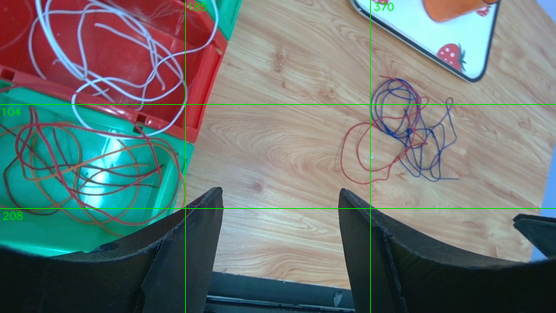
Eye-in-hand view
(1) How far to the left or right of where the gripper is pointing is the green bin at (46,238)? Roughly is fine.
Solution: Left by 19 centimeters.
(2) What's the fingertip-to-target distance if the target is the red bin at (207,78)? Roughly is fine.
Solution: About 20 centimeters.
